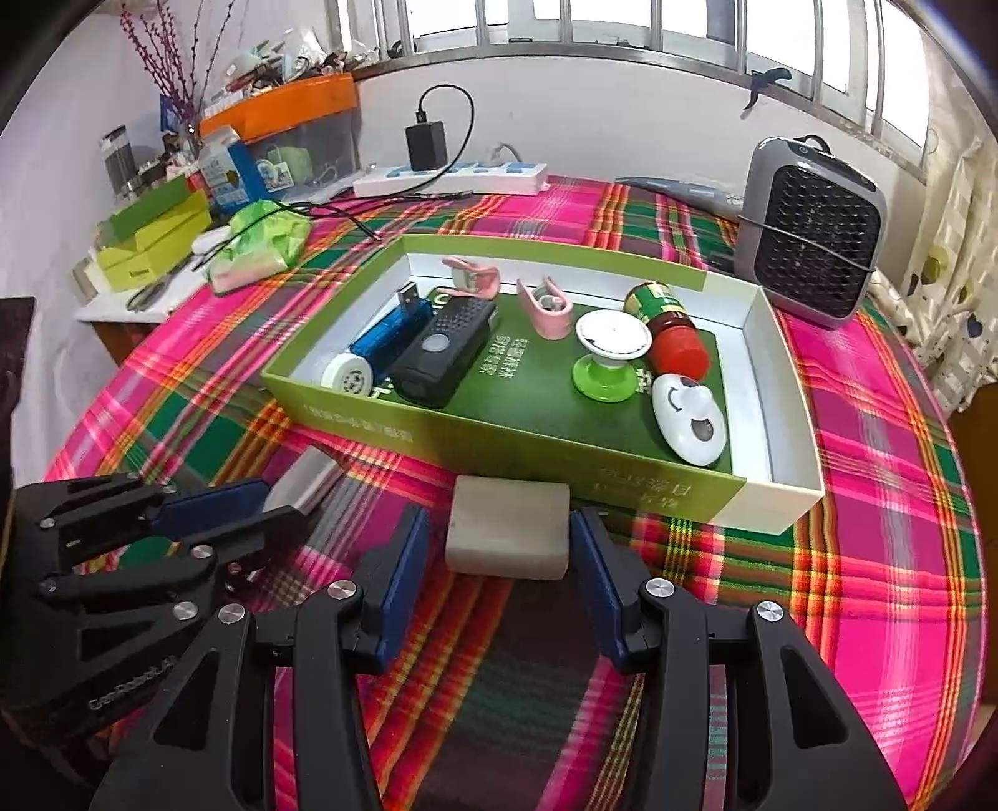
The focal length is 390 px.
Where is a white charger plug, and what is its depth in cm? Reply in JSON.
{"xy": [508, 528], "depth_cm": 11.9}
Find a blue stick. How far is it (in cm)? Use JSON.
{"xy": [387, 331], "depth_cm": 18.4}
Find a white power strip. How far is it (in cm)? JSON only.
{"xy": [449, 178], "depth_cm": 39.1}
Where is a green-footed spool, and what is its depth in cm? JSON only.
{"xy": [605, 356], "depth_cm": 15.1}
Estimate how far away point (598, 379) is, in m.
0.174
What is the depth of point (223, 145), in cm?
37.8
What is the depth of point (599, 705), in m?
0.095
